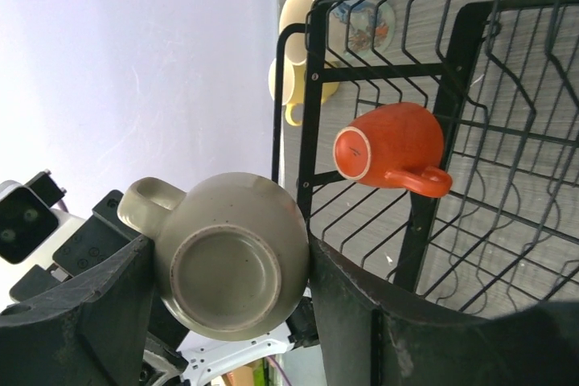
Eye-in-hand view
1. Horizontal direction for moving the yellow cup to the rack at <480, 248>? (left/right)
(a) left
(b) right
b
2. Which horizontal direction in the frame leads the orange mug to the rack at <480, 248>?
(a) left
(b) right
b
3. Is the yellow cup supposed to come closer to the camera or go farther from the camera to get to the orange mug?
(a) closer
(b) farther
a
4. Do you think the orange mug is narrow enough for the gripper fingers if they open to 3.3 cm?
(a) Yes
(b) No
b
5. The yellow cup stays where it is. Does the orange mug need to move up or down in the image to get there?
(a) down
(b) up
b
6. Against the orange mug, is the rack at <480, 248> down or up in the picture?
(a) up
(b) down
b
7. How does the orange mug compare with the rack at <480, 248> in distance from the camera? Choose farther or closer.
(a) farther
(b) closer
b
